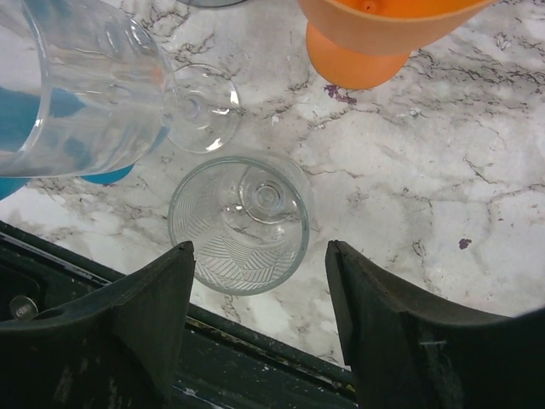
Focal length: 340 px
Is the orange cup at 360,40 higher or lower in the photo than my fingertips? Higher.
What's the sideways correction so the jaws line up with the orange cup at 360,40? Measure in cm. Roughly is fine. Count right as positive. +3
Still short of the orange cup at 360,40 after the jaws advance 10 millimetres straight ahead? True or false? True.
